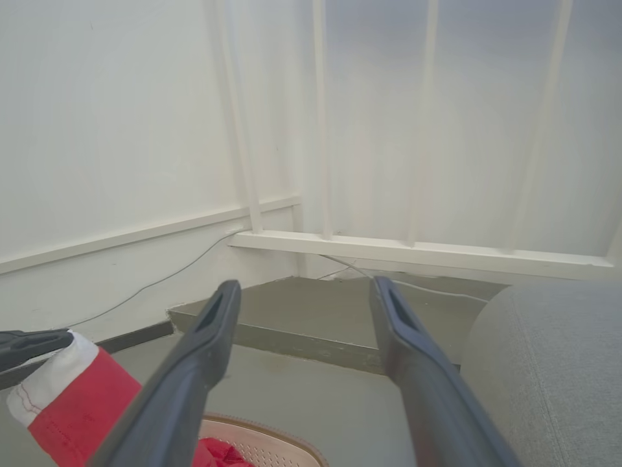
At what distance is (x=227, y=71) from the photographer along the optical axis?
0.776 metres

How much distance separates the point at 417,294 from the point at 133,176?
828 mm

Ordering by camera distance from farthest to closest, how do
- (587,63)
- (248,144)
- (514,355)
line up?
1. (248,144)
2. (587,63)
3. (514,355)

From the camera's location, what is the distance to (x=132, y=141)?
0.739 metres

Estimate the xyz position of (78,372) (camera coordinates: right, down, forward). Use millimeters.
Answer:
(-152, 90, 192)

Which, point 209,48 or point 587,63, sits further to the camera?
point 209,48

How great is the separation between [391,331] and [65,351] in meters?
0.218

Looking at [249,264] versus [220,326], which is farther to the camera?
[249,264]

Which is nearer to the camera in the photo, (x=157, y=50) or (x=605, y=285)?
(x=605, y=285)

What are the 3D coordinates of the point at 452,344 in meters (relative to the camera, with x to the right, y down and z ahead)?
(0.330, 0.260, 0.731)

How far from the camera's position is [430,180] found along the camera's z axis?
0.763 meters

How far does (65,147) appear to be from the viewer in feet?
2.228

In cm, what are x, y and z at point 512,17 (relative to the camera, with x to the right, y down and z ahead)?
(36.5, -39.3, 60.0)

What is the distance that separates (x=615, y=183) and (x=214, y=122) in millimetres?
885

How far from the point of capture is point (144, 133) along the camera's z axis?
29.33 inches

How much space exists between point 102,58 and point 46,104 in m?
0.149

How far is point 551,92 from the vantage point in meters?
0.585

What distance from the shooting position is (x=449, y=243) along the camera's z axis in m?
0.793

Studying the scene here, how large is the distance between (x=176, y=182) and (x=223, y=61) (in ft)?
1.020

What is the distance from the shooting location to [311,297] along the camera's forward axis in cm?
95.3

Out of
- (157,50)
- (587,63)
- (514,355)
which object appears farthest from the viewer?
(157,50)

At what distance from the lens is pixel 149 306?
2.910 feet

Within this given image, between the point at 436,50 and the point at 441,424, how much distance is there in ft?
2.478
